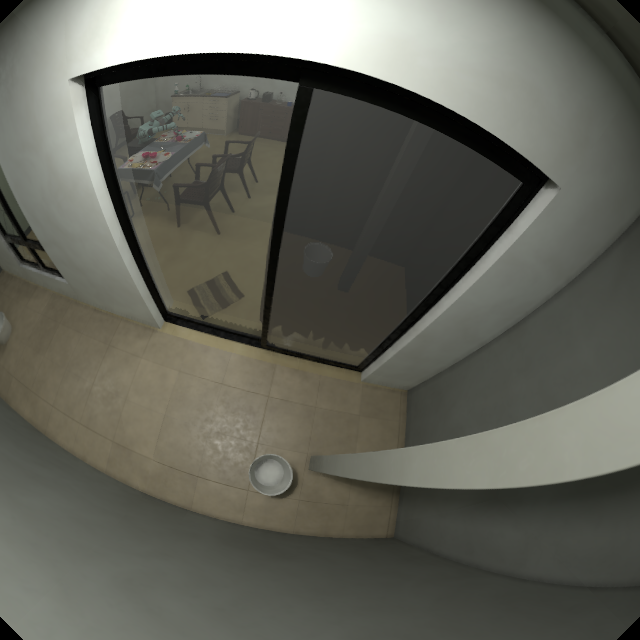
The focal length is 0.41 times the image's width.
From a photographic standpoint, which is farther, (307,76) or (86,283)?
(86,283)

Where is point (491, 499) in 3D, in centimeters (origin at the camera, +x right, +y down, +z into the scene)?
(93.8, 98.2, 98.3)

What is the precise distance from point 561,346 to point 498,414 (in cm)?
53.8

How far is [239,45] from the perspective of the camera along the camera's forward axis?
0.413 m

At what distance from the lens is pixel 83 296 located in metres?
1.864

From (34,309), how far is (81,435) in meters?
1.701

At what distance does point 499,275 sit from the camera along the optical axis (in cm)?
99.2

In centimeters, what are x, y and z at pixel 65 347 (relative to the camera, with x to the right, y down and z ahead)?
(-251.2, 27.1, 171.9)

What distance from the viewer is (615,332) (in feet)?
1.926

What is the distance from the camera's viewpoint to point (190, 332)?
2.175 m

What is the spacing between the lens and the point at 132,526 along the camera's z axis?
77.7 cm

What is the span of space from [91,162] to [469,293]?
195.2cm

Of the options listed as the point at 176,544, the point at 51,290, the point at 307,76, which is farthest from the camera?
the point at 51,290

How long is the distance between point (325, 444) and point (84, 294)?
8.714 ft

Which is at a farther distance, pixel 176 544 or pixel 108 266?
pixel 108 266

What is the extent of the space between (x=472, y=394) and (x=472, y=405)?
0.245 feet

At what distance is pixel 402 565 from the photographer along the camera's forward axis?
0.997m

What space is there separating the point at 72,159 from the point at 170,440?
1.989m

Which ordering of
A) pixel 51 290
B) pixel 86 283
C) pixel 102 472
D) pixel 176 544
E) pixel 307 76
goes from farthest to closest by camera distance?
pixel 51 290 → pixel 86 283 → pixel 102 472 → pixel 176 544 → pixel 307 76

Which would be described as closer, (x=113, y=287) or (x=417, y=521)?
(x=417, y=521)

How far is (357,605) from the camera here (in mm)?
568

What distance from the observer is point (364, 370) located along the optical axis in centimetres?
232.5

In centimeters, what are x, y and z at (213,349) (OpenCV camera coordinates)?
(-92.8, 25.7, 215.6)
